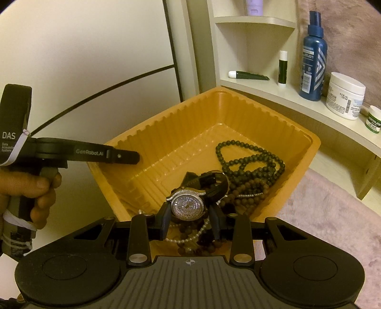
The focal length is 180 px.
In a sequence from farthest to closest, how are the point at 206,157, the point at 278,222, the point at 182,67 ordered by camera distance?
the point at 182,67, the point at 206,157, the point at 278,222

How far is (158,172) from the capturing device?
29.6cm

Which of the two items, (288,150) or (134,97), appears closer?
(288,150)

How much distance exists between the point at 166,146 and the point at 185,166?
2.13 inches

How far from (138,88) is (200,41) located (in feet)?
0.772

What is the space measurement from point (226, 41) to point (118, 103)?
1.162ft

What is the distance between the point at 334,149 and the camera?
0.253 metres

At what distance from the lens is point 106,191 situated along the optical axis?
0.652 feet

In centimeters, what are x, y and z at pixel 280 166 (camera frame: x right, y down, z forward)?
(14.3, 0.3, 25.2)

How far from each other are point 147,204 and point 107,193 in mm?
72

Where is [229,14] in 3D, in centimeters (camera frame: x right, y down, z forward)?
(9.1, -33.7, 28.3)

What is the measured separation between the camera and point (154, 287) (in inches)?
1.68

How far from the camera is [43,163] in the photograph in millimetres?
150

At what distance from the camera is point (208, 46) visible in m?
0.388

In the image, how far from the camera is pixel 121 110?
50.9cm

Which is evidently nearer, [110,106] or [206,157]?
[206,157]

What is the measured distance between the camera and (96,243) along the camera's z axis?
6.1 cm
